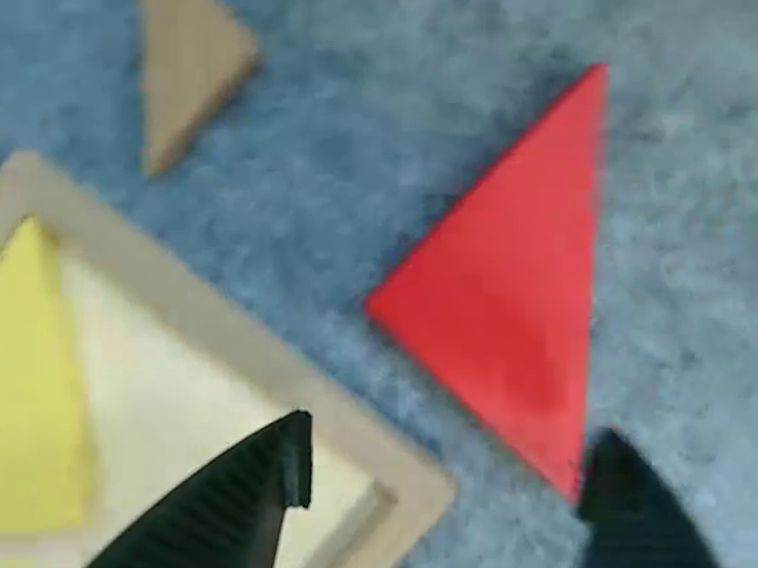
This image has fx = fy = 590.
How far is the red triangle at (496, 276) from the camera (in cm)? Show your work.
Real size ~ 4.4 cm
Opposite edges: (394, 270), (592, 283)
Size in the image = sqrt((592 - 394)**2 + (283 - 270)**2) = 198 px
Distance from the camera = focal length * real size / size in the image = 590 * 4.4 / 198 = 13.1 cm
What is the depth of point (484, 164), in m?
0.131
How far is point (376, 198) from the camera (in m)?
0.133
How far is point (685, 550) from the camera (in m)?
0.085
